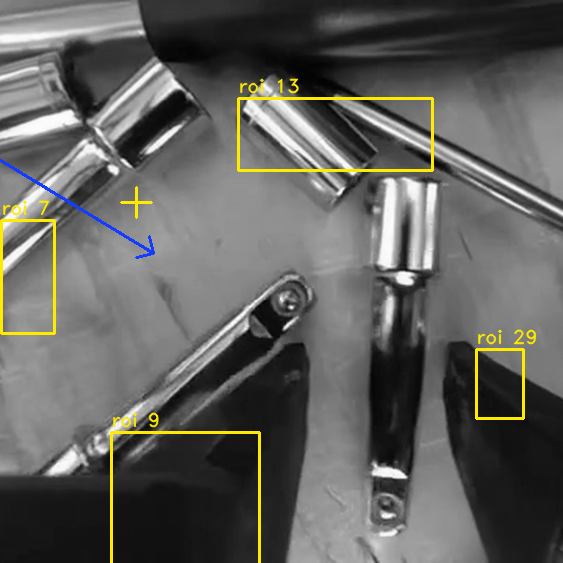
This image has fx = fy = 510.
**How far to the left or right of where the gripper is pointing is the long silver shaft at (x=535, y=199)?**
3.2 cm right, more or less.

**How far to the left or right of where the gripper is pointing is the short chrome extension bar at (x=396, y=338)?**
Looks like 0.4 cm right.

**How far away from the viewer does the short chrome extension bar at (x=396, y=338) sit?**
Roughly 10.2 cm from the viewpoint.

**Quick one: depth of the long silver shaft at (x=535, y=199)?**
About 10.3 cm.

